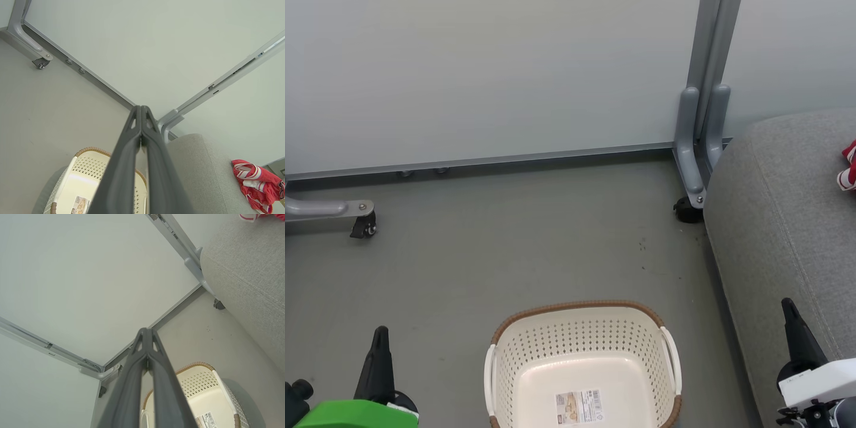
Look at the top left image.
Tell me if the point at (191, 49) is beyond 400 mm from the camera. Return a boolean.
True
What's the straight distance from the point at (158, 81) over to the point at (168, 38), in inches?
Approximately 9.1 in.
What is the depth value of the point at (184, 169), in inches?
Approximately 24.5 in.
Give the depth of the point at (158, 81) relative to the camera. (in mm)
Approximately 830 mm.
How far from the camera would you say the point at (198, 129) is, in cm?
Approximately 104.1 cm.
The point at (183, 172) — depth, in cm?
Approximately 61.5 cm.
